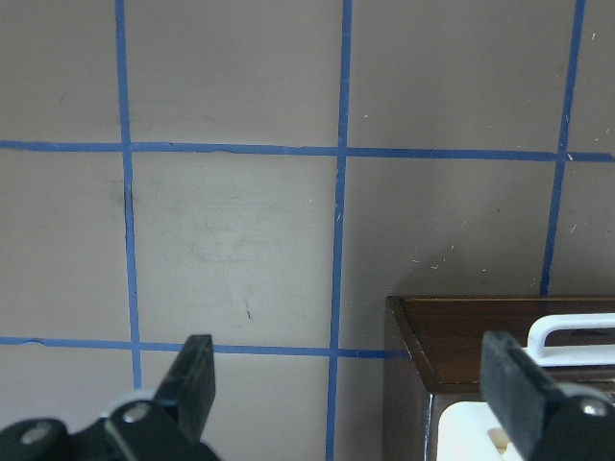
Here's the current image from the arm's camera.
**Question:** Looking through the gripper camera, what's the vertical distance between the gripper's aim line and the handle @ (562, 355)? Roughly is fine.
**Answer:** Estimate: 4 in down.

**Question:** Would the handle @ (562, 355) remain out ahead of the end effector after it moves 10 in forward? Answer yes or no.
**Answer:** no

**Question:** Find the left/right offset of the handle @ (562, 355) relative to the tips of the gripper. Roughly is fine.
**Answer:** Close to 7 in to the right.

